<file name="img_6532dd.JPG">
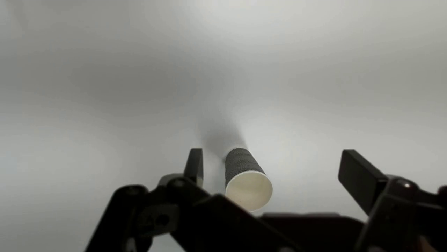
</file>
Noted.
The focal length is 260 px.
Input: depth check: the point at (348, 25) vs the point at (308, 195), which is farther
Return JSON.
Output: {"result": "point at (308, 195)"}
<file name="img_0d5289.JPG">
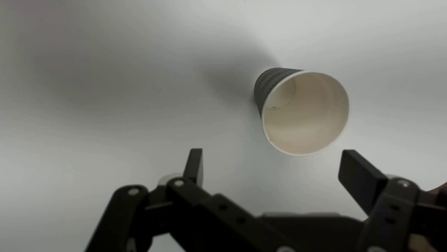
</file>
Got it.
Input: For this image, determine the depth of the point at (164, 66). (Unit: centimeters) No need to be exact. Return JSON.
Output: {"result_cm": 36}
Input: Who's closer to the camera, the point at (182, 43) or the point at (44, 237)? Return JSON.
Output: {"result": "point at (182, 43)"}
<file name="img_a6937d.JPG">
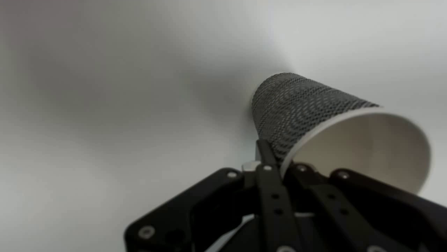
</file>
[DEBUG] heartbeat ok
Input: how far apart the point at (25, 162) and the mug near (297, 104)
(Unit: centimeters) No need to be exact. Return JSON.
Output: {"result_cm": 28}
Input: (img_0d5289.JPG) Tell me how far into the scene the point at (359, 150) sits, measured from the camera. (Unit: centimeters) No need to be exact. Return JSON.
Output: {"result_cm": 42}
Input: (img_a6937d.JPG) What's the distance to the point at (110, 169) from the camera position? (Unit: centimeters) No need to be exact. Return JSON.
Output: {"result_cm": 28}
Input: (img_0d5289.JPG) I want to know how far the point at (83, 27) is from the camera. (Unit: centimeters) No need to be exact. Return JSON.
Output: {"result_cm": 33}
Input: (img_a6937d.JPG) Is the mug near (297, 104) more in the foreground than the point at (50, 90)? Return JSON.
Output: {"result": true}
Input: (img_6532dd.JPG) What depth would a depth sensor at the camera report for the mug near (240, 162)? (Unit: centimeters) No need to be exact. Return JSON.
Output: {"result_cm": 48}
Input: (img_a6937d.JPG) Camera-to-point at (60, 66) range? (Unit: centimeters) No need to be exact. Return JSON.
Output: {"result_cm": 24}
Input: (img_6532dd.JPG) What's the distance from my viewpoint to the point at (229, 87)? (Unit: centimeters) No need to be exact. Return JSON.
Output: {"result_cm": 53}
